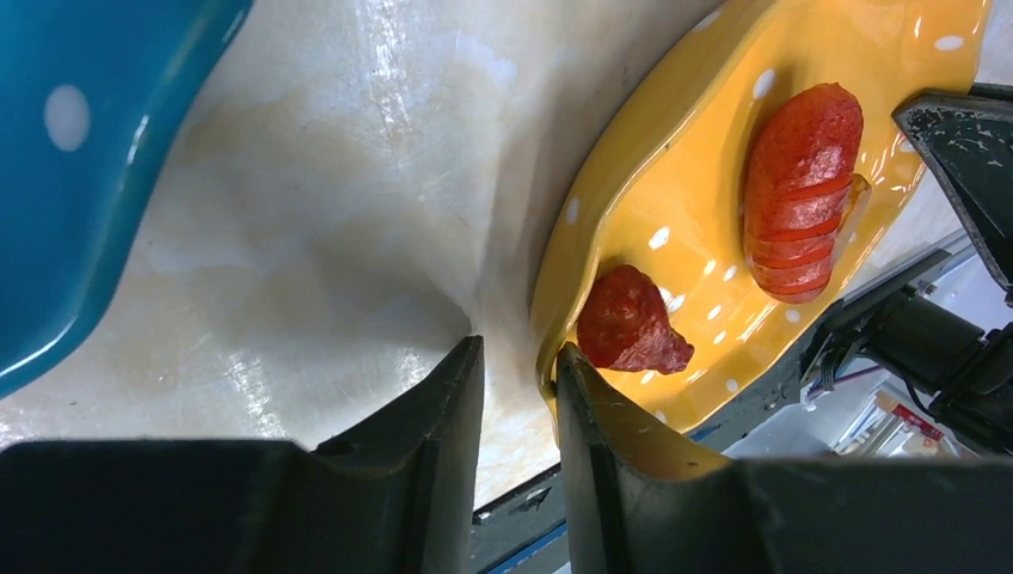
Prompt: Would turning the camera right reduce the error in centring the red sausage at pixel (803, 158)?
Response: Yes

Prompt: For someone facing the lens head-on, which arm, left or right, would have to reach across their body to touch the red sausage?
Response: Right

